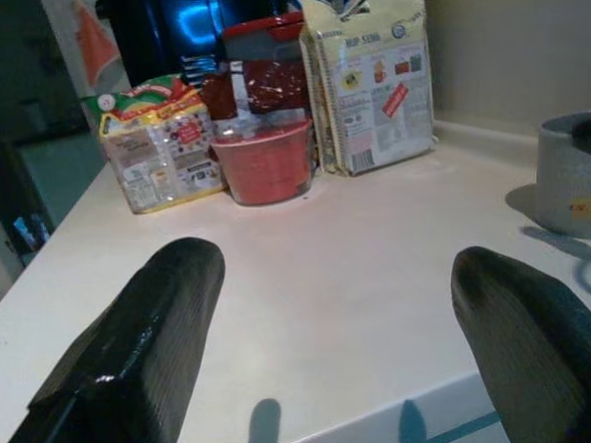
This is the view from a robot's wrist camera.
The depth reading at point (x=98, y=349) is 6.1 centimeters.
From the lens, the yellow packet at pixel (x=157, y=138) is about 51.6 centimeters away.
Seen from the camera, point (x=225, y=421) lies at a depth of 20.5 centimeters.
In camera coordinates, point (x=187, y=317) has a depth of 7.8 centimeters.
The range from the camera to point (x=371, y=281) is 29.5 centimeters.
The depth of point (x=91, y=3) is 151.4 centimeters.
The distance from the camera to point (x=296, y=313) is 27.7 centimeters.
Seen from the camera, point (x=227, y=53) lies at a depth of 60.6 centimeters.
